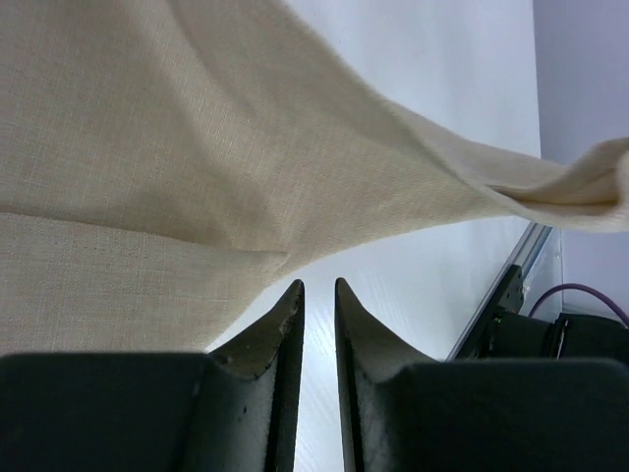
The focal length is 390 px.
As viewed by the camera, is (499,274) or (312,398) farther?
(499,274)

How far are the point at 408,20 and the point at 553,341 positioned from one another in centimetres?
34.4

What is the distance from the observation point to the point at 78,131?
13.8cm

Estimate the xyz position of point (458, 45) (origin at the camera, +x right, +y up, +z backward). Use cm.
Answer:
(12.0, 16.7, -33.2)

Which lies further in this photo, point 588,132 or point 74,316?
point 588,132

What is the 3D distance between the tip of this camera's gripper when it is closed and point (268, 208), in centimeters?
6.6

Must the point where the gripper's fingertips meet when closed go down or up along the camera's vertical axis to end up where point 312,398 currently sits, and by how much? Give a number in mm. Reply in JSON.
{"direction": "down", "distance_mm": 88}

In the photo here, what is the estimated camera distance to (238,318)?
0.643 feet

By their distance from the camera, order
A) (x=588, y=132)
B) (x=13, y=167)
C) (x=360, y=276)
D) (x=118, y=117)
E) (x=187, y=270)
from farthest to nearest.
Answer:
(x=588, y=132)
(x=360, y=276)
(x=187, y=270)
(x=118, y=117)
(x=13, y=167)

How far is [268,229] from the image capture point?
0.204 metres

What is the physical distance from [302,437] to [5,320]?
0.613 feet

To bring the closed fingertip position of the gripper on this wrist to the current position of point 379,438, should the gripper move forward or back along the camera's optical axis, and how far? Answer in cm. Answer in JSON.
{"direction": "back", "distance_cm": 9.6}

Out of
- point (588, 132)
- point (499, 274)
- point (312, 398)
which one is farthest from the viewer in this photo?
point (588, 132)

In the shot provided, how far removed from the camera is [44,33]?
5.00 inches

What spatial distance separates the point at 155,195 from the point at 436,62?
0.831ft

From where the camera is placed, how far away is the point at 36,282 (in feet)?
0.440

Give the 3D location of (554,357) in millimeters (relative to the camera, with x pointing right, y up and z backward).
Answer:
(240, -122, -390)

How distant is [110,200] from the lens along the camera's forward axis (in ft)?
0.493

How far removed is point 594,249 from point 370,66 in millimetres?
606

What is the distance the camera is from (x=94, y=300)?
150mm

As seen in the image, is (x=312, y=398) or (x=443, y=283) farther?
(x=443, y=283)

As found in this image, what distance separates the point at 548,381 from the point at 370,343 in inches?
2.17

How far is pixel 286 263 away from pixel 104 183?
0.099m

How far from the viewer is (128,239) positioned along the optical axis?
0.515 ft

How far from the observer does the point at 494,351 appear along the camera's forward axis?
1.432 ft

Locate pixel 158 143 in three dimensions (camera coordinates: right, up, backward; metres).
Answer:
(-0.068, 0.040, -0.162)

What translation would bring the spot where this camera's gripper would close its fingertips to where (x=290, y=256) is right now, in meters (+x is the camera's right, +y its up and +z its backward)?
(-0.015, 0.008, -0.065)
